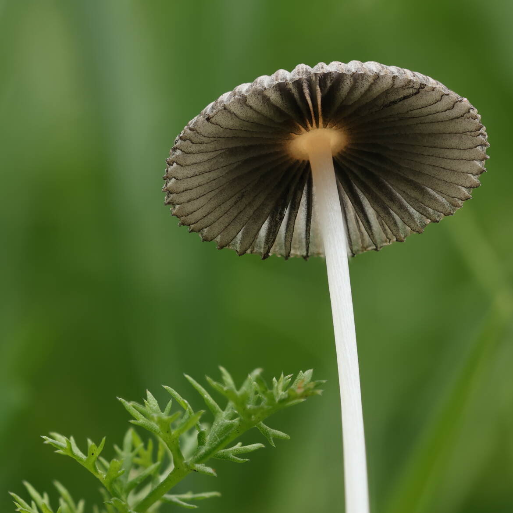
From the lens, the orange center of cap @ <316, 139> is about 54 mm away.
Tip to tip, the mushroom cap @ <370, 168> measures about 20 mm.
